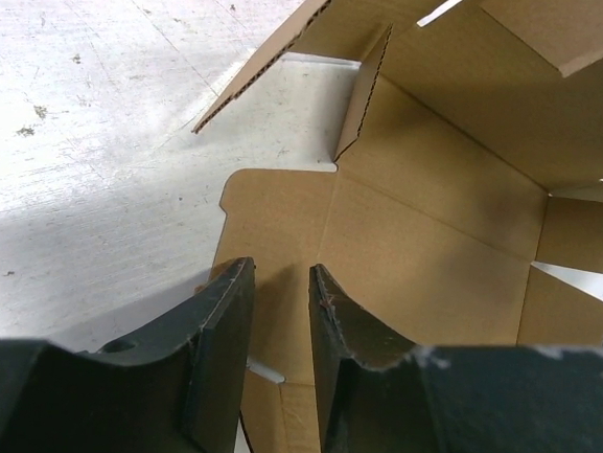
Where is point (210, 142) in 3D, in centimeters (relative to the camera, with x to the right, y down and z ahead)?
(-3.2, -3.0, 14.6)

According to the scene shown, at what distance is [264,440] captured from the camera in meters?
0.159

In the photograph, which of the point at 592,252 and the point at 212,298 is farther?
the point at 592,252

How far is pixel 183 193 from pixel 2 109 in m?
0.056

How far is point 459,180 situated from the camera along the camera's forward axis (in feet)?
0.717

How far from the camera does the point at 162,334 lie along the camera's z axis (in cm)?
8.0

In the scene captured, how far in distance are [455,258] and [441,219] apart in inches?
0.98

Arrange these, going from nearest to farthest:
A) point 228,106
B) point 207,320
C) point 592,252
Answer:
point 207,320 → point 228,106 → point 592,252

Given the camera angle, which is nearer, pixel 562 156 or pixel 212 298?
pixel 212 298

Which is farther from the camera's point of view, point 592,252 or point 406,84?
point 592,252

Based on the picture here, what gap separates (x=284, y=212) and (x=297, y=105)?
0.044m

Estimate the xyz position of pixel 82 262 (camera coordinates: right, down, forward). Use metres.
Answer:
(-0.067, 0.011, 0.123)

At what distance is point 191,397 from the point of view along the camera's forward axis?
0.219ft

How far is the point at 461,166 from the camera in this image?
0.717ft

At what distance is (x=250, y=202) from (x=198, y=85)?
4.6 centimetres

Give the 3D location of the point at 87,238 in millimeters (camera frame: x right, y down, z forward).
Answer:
(-65, 4, 124)

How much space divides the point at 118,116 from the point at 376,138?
0.109m

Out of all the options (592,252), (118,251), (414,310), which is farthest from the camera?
(592,252)

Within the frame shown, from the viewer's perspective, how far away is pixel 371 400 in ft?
0.151

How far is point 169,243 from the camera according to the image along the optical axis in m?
0.138

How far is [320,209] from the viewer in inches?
6.77

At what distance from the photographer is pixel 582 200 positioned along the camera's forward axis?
0.826ft

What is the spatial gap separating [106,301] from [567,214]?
0.861ft
